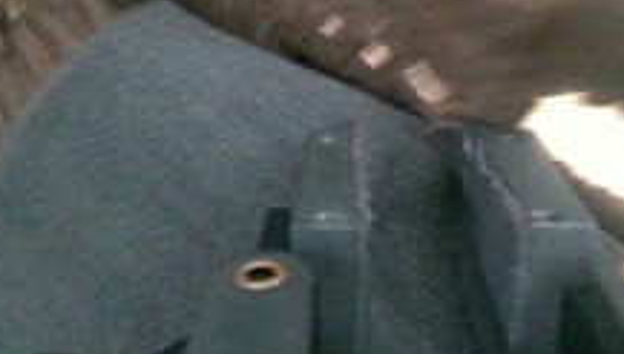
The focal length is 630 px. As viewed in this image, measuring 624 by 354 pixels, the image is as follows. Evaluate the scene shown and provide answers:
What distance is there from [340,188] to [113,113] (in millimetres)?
93

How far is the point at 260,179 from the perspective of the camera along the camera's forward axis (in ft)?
0.464

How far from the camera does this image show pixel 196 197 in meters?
0.144

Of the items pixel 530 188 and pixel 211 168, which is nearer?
pixel 530 188

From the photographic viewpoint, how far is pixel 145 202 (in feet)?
0.487

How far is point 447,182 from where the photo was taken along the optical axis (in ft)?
0.416

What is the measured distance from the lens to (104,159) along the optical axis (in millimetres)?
155

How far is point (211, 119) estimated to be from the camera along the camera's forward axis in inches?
6.01

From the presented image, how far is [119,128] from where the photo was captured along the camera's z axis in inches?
6.21

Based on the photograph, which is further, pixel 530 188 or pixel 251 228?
pixel 251 228

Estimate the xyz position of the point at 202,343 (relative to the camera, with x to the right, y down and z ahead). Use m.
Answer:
(-0.010, 0.016, 0.061)

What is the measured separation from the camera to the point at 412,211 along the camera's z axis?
123mm

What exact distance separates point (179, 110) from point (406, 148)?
2.26 inches

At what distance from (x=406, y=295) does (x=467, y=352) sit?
0.014 metres

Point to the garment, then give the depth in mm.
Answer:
[110,197], 151 mm

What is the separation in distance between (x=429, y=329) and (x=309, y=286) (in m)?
0.043

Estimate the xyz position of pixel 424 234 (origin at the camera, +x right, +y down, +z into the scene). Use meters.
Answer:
(0.021, 0.011, 0.118)
